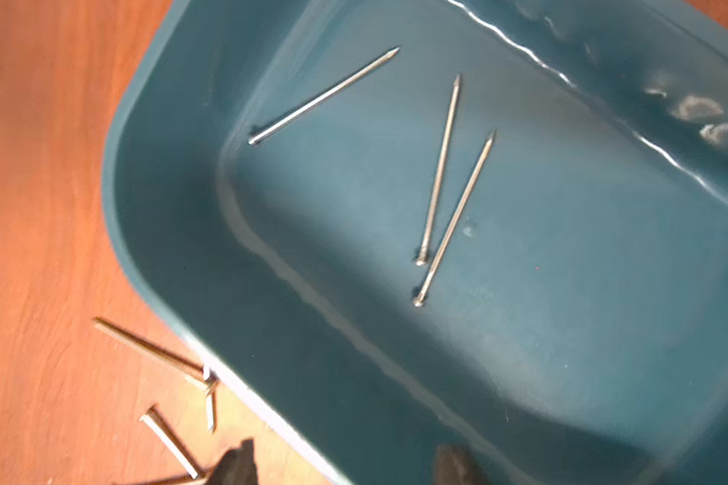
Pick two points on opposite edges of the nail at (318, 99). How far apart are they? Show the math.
Physical size ≈ 7.6 cm
Endpoints: (248, 143), (398, 49)
Size in the image = √((398 − 248)² + (143 − 49)²) = 177 px
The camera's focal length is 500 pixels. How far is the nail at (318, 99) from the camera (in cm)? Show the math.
Distance from the camera = focal length × physical size ÷ size in the image = 500 × 7.6 ÷ 177 = 21.5 cm
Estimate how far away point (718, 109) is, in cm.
15.0
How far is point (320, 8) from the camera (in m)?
0.215
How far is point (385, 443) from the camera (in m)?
0.179
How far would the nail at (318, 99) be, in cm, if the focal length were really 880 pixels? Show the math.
Distance from the camera = focal length × physical size ÷ size in the image = 880 × 7.6 ÷ 177 = 37.8 cm
